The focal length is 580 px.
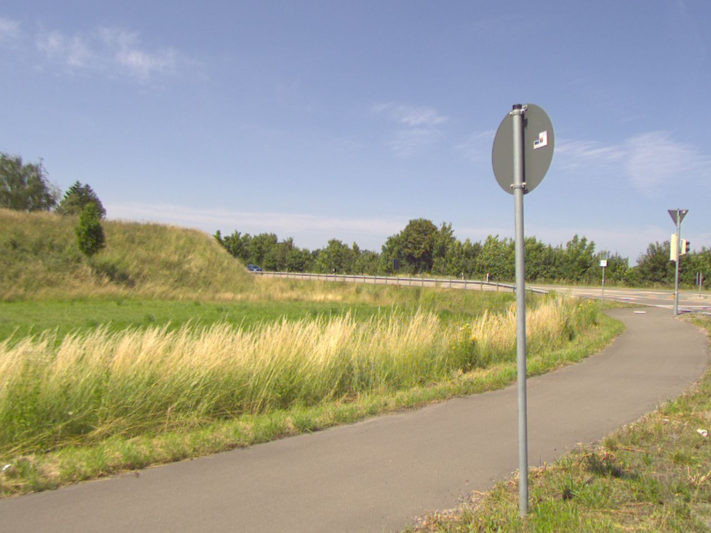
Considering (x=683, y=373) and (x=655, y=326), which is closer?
(x=683, y=373)

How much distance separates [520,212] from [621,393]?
20.7 feet

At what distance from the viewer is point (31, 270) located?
41459mm

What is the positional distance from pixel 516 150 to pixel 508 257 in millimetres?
73887

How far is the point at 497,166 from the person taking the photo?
4.27 meters

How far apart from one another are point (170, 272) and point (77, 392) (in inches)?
1828

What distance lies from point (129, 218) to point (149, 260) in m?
7.17

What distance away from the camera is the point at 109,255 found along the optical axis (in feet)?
161

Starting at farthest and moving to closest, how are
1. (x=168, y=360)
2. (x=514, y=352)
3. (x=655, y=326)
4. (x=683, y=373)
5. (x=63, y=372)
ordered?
(x=655, y=326)
(x=514, y=352)
(x=683, y=373)
(x=168, y=360)
(x=63, y=372)

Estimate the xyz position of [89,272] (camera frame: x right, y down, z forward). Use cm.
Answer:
(-2075, 46, 4567)

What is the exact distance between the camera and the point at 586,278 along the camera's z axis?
66789 mm

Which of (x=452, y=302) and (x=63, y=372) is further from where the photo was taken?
(x=452, y=302)

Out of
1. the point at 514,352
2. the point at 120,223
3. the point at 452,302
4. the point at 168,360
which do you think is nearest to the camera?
the point at 168,360

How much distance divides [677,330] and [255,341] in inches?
660

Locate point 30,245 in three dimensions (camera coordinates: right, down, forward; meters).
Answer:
(-24.42, -1.49, 44.17)

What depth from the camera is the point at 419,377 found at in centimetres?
1055

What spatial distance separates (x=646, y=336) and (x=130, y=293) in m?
38.5

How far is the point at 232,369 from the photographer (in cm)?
794

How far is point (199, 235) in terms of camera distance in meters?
66.8

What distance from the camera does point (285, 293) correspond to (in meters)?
61.0

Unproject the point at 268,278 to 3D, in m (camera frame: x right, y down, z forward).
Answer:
(-11.15, 1.54, 75.25)

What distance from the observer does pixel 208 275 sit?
5634 centimetres

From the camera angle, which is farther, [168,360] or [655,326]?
[655,326]
